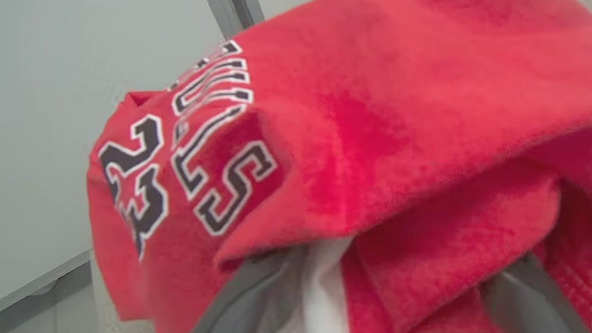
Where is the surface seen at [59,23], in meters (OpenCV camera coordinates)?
(-0.287, -0.176, 0.559)

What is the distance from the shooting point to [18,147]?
0.61 metres

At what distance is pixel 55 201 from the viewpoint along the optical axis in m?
0.67

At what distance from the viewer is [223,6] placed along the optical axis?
62.0 centimetres

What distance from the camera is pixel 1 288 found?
2.308 feet

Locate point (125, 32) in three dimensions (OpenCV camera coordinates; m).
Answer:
(-0.222, -0.180, 0.591)

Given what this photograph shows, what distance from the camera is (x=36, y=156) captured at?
0.63 metres

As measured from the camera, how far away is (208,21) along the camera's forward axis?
0.62 meters

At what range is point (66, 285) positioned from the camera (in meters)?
0.81

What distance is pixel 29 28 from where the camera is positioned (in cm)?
55.1

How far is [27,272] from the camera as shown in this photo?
709 millimetres
